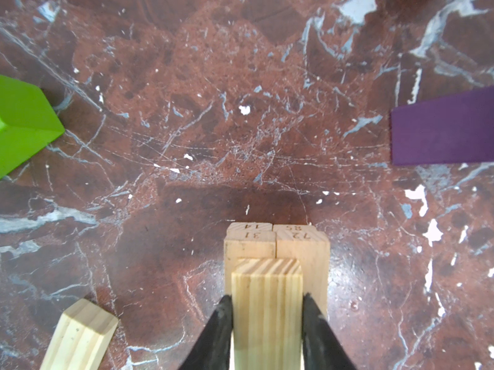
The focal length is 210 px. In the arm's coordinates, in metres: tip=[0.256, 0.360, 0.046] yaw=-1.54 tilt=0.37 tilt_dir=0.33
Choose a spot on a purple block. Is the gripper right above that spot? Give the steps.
Purple block: at (450, 129)
Going straight down, the gripper lands at: (261, 305)
Error right in the image ≈ 0.086 m
Error up in the image ≈ 0.074 m
Image right, in the arm's axes = (cos(yaw), sin(yaw)) = (cos(-1.54), sin(-1.54)) = (0.031, -1.000)
Image up, in the arm's axes = (-sin(yaw), cos(yaw)) = (1.000, 0.031)
Move = error right * image right + error up * image up = 0.086 * (0.031, -1.000) + 0.074 * (1.000, 0.031) = (0.077, -0.084) m
Target = tip + move = (0.256, 0.360) + (0.077, -0.084) = (0.333, 0.276) m
Length of the move = sqrt(0.077^2 + (-0.084)^2) = 0.114 m
Lined up (within 0.02 m)? 0.114 >= 0.02, so no
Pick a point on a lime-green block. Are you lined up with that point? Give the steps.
Lime-green block: at (17, 122)
Going straight down, the gripper lands at: (261, 305)
Error right in the image ≈ -0.124 m
Error up in the image ≈ 0.080 m
Image right, in the arm's axes = (cos(yaw), sin(yaw)) = (cos(-1.54), sin(-1.54)) = (0.031, -1.000)
Image up, in the arm's axes = (-sin(yaw), cos(yaw)) = (1.000, 0.031)
Move = error right * image right + error up * image up = -0.124 * (0.031, -1.000) + 0.080 * (1.000, 0.031) = (0.076, 0.126) m
Target = tip + move = (0.256, 0.360) + (0.076, 0.126) = (0.332, 0.486) m
Length of the move = sqrt(0.076^2 + 0.126^2) = 0.147 m
Lined up (within 0.02 m)? 0.147 >= 0.02, so no
